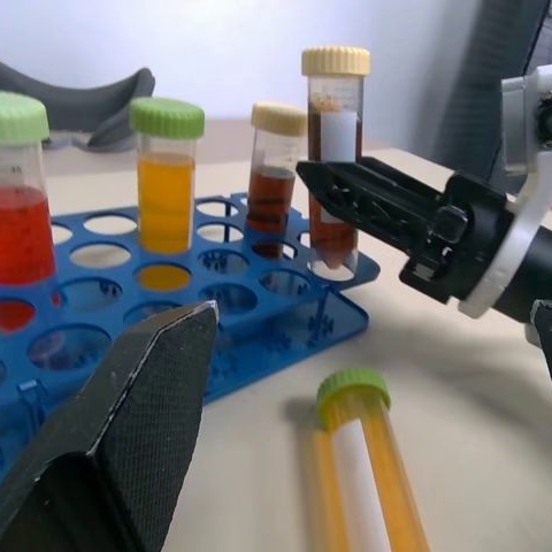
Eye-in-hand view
what length is the cream cap @ (328, 60)
Answer in cm.
Answer: 3.6cm.
I'd like to know the distance between the yellow tube @ (382, 516) and the blue rack @ (39, 338). Answer in cm.
Answer: 15.6cm.
Is the cream cap @ (328, 60) small enough across to fit a 3cm opening?
Answer: Yes.
